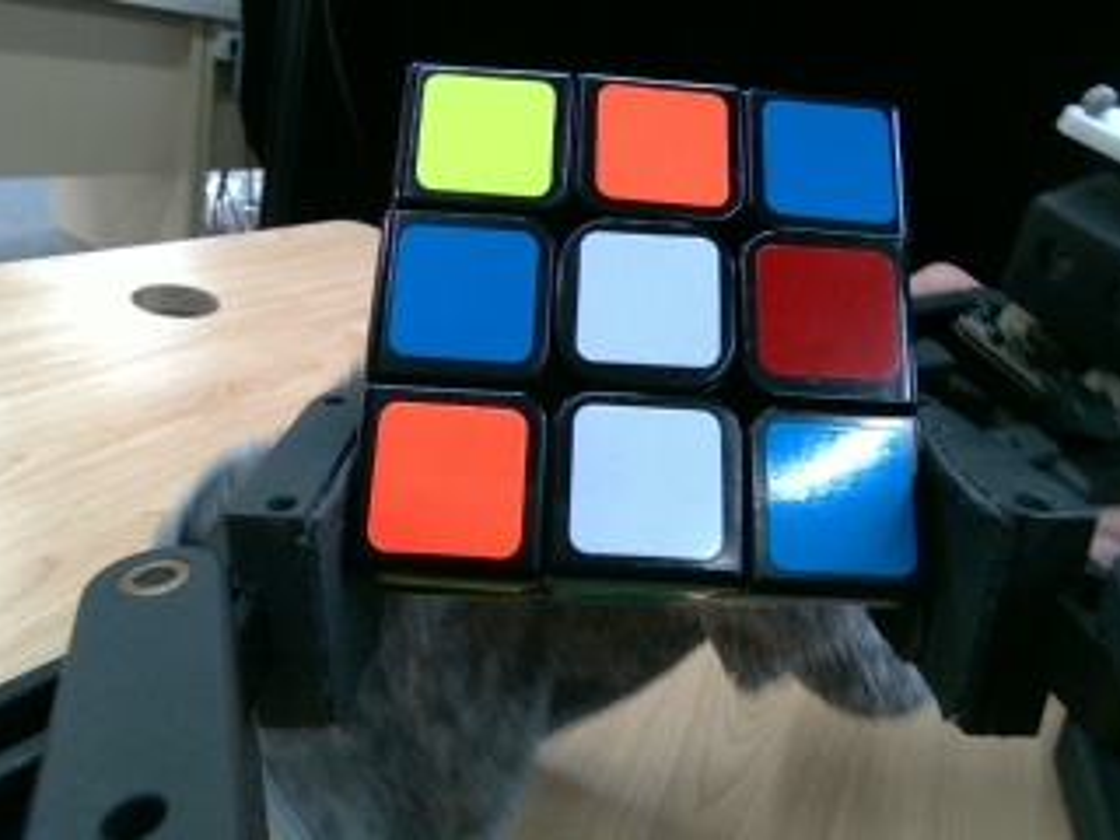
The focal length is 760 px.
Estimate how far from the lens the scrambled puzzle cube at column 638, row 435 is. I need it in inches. about 3.3 inches
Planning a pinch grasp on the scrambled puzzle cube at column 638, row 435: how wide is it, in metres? about 0.061 metres
